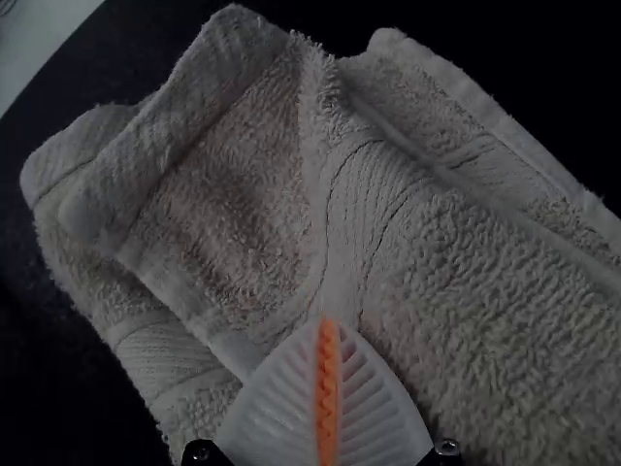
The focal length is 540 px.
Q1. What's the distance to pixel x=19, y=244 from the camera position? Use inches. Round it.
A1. about 10 in

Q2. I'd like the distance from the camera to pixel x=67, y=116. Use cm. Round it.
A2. about 28 cm

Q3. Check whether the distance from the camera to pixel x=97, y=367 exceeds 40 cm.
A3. no

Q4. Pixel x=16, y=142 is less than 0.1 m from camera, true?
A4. no

